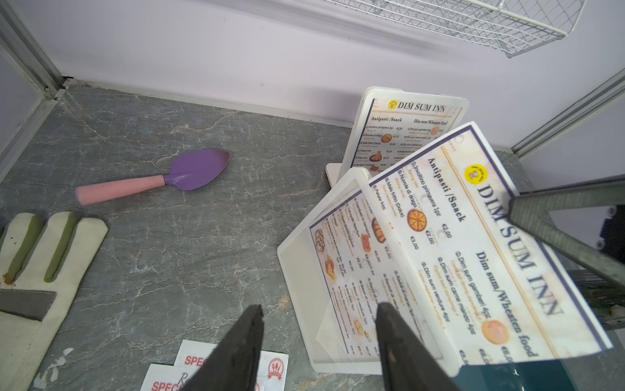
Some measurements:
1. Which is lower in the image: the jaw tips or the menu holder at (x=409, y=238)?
The jaw tips are lower in the image.
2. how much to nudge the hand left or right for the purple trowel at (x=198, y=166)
The side-to-side move that centers the gripper on the purple trowel at (x=198, y=166) is 21.0 centimeters left.
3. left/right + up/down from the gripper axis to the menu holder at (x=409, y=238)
Aligning the claw with the menu holder at (x=409, y=238) in the tool frame takes 7.9 centimeters right and 2.7 centimeters down.
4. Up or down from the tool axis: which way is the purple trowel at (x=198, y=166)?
To aim directly at the purple trowel at (x=198, y=166), the end effector must shift, in its own frame, down.
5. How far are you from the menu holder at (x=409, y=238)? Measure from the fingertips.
Straight-line range from the fingertips to the menu holder at (x=409, y=238): 12.0 centimeters.
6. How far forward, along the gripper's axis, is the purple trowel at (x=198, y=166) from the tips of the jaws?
The forward offset of the purple trowel at (x=198, y=166) from the gripper's fingertips along the gripper's pointing direction is 31.2 centimeters.
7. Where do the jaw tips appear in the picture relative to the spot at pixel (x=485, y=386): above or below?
The jaw tips appear above the spot at pixel (x=485, y=386) in the picture.
